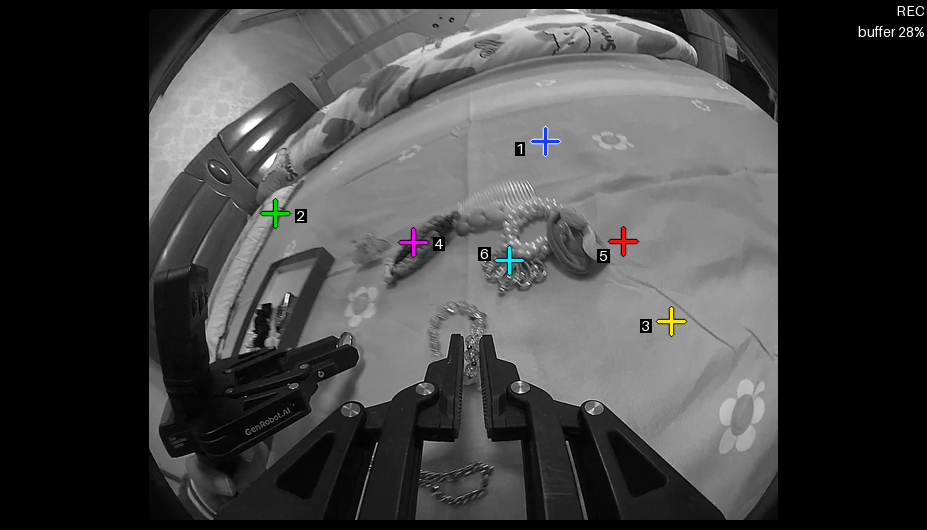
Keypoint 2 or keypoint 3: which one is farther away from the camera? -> keypoint 2
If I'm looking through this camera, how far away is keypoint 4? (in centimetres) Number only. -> 23.0
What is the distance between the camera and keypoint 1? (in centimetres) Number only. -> 25.4
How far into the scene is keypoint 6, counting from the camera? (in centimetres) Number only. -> 18.2
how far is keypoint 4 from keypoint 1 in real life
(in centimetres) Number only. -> 20.1
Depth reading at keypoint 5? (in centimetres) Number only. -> 15.2
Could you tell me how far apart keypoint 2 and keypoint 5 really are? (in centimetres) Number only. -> 90.9
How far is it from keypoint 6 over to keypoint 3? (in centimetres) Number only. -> 12.6
